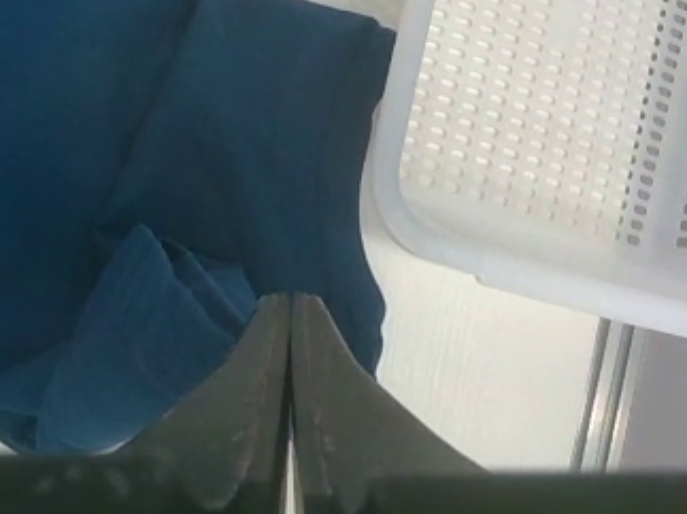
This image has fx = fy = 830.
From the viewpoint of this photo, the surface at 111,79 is 0.42 meters away.
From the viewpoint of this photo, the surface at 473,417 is 0.50 meters away.
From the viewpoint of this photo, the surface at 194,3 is 0.43 meters away.
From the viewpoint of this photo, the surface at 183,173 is 0.43 meters away.
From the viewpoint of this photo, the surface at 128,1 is 0.42 meters away.
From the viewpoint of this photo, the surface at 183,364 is 0.36 meters away.
